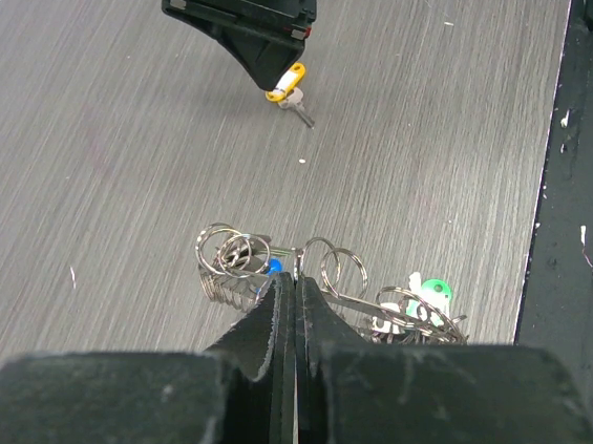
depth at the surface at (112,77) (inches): 18.3
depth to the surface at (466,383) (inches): 1.3
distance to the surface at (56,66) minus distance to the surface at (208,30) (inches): 8.1
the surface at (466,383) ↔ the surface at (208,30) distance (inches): 12.1
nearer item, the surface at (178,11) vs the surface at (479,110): surface at (178,11)
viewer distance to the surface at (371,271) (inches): 12.4
